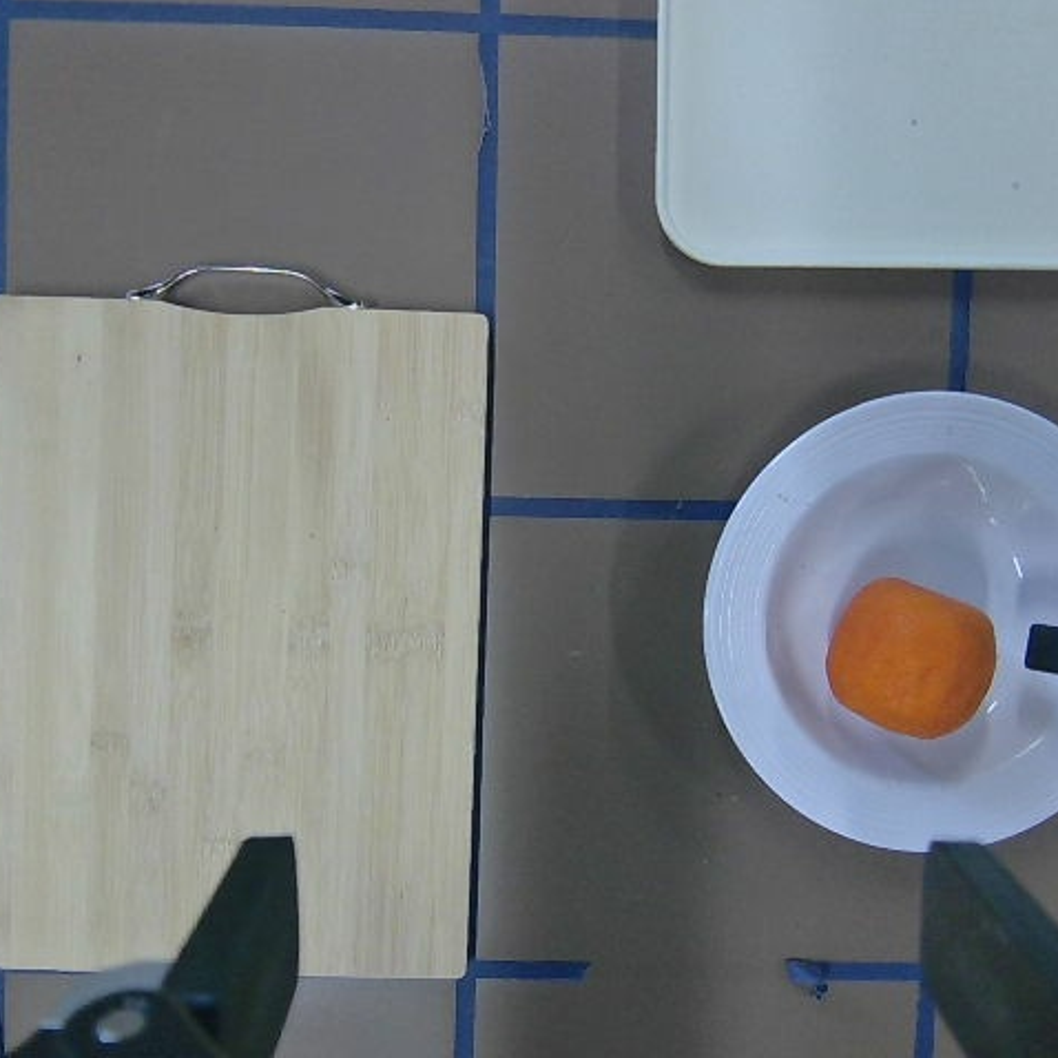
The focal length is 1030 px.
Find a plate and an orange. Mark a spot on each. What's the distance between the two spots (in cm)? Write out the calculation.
Plate: at (963, 494), depth ≈ 50.7 cm
Orange: at (913, 649), depth ≈ 45.7 cm
Difference in the image plane ≈ 8.4 cm
Depth difference = 50.7 - 45.7 = 5.0 cm
Straight-line distance = √(difference in the image plane² + depth difference²) = √(8.4² + 5.0²) = 9.8 cm
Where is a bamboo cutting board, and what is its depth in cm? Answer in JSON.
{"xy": [235, 510], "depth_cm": 50.7}
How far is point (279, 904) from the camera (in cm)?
13.9
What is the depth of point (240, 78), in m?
0.508
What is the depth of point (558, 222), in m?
0.515
